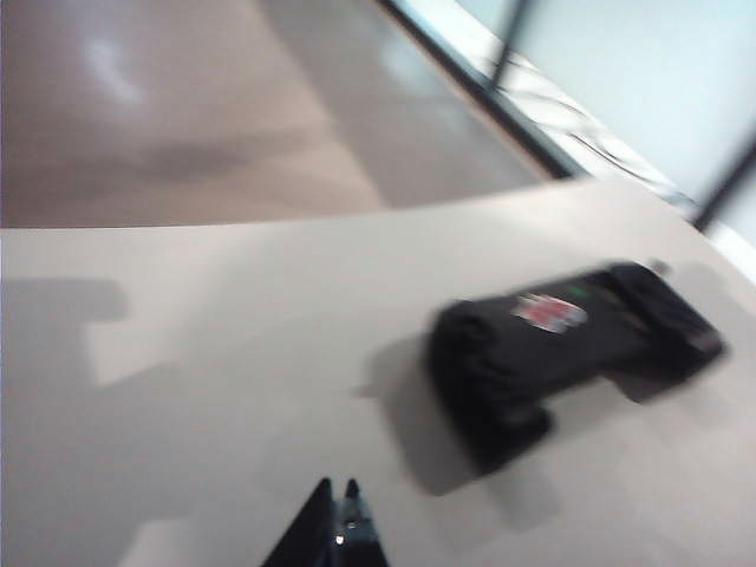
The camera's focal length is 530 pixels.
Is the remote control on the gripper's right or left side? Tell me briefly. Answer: Should be right.
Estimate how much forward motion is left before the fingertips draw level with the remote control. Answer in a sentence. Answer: The remote control is 254 mm ahead.
